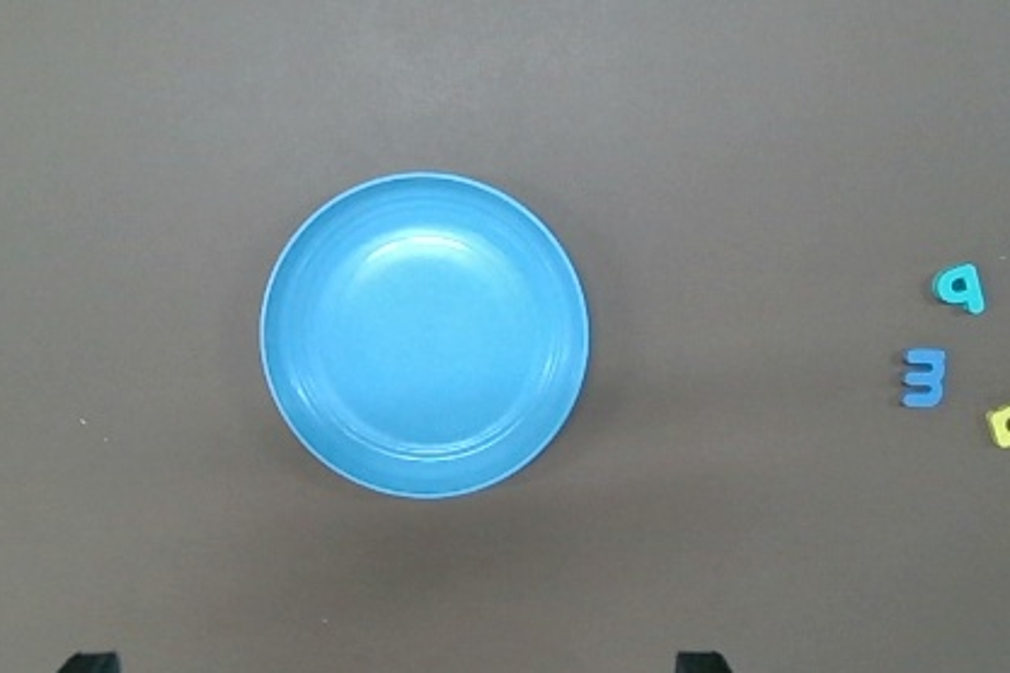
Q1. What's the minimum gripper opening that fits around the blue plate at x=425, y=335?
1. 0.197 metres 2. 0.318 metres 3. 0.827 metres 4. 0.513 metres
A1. 1. 0.197 metres

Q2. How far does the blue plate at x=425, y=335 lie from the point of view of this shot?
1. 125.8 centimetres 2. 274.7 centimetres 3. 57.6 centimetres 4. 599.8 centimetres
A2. 3. 57.6 centimetres

